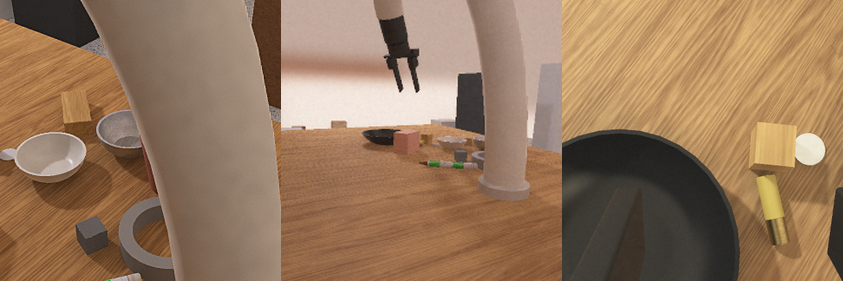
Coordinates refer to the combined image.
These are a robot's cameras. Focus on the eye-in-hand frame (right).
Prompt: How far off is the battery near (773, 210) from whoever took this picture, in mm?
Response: I'd estimate 250 mm.

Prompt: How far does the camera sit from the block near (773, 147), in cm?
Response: 24 cm, roughly.

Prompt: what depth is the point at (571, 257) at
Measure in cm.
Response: It's about 25 cm away.

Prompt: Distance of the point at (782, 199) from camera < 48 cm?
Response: Yes

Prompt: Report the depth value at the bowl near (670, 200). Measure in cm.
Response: Its depth is about 26 cm.

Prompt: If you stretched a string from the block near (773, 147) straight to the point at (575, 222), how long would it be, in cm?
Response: I get 15 cm.

